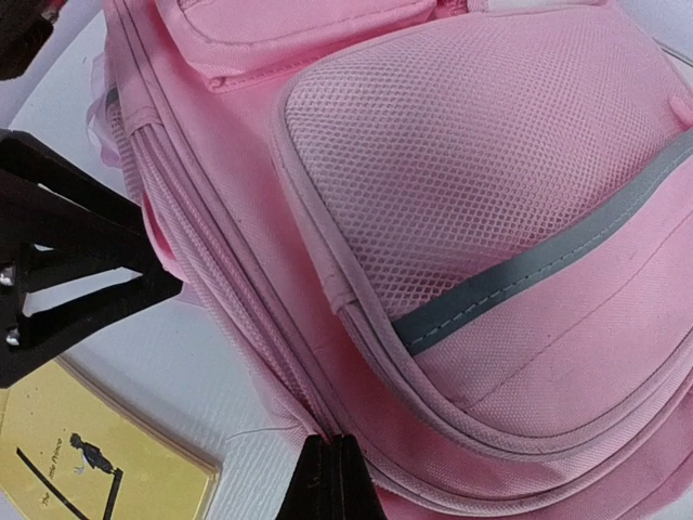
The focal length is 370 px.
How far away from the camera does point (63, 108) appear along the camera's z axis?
1.077 feet

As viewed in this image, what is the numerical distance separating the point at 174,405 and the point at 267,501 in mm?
81

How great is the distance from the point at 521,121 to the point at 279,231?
0.262 ft

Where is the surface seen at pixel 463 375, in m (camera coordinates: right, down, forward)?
(0.032, 0.029, 0.090)

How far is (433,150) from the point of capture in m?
0.098

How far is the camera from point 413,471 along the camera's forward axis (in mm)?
89

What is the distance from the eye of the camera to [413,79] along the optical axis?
0.336 ft

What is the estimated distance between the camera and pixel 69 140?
30.4 cm

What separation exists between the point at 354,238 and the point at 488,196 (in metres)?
0.039

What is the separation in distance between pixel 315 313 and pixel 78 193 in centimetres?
10.3

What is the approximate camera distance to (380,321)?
0.089m

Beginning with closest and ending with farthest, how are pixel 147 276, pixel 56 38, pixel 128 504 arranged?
pixel 147 276 → pixel 128 504 → pixel 56 38

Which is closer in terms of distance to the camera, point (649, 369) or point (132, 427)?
point (649, 369)

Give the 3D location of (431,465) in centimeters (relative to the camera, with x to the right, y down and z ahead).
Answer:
(2.5, 5.6, 8.9)

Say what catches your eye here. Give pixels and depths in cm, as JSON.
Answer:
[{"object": "grey strip", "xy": [531, 271], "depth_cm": 9.2}, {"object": "bag", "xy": [466, 217], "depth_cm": 9.4}]

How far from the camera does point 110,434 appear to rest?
0.190 metres

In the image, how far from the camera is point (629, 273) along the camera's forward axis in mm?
94

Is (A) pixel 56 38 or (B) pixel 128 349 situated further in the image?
(A) pixel 56 38
